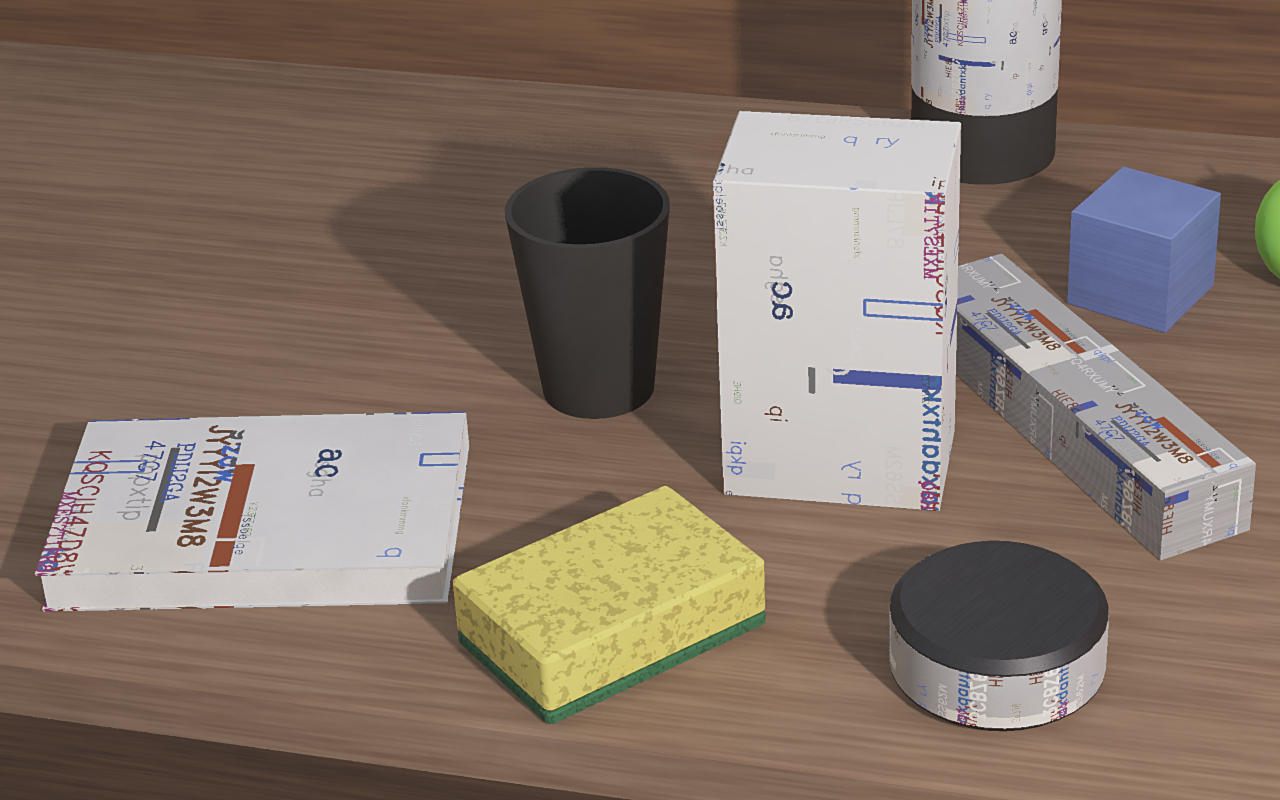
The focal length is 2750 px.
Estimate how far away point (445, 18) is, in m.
1.72
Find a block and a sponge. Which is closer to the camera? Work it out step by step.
Block: pixel (1143, 248), depth ≈ 128.0 cm
Sponge: pixel (609, 603), depth ≈ 108.6 cm
Compare the depths: 108.6 < 128.0
Answer: sponge
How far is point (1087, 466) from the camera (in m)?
1.18
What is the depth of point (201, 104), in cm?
154.5
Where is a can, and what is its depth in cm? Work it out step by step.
Location: (998, 635)
Edges: (889, 632), (1107, 639)
Size in the image = sqrt((1107 - 889)^2 + (639 - 632)^2) = 218 px
Physical size ≈ 8.3 cm
Depth = focal length * physical size / size in the image = 2750 * 8.3 / 218 = 104.7 cm
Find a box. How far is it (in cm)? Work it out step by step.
Location: (1098, 413)
Edges: (1052, 460), (1133, 362)
Size in the image = sqrt((1133 - 1052)^2 + (460 - 362)^2) = 127 px
Physical size ≈ 5.6 cm
Depth = focal length * physical size / size in the image = 2750 * 5.6 / 127 = 121.3 cm
